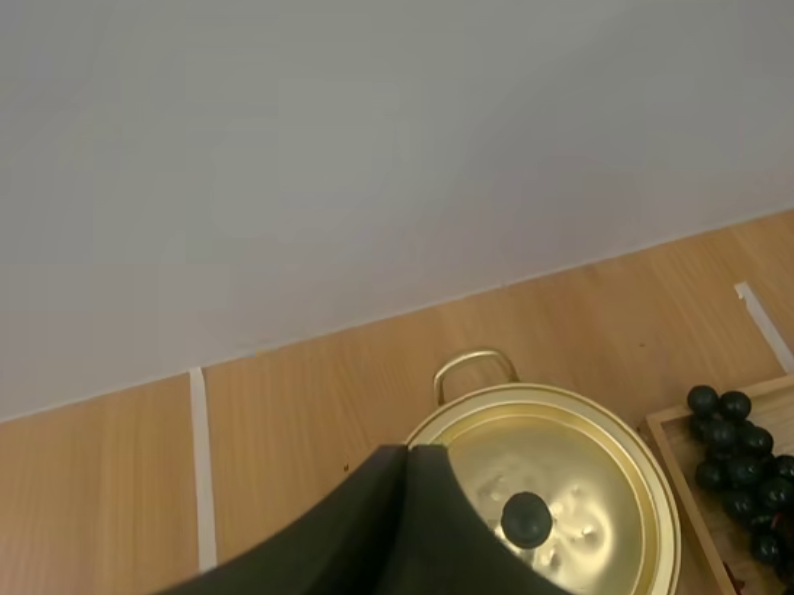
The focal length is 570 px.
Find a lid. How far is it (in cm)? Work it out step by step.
Pixel: (581, 486)
Endpoints: (468, 393), (676, 587)
Size in pixels = √((676 - 468)² + (587 - 393)²) = 284 px
Physical size ≈ 15.8 cm
Depth = focal length · physical size / size in pixels = 570 · 15.8 / 284 = 31.7 cm
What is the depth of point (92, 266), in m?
0.339
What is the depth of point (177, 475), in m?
0.422
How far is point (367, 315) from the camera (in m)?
0.467
